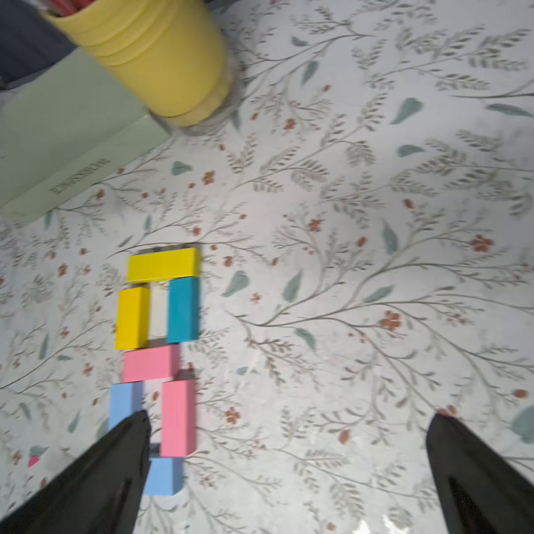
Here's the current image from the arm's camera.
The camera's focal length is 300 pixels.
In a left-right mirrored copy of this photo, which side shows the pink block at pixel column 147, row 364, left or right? right
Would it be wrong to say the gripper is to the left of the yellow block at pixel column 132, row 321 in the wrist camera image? yes
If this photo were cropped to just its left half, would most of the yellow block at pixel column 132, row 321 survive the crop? yes
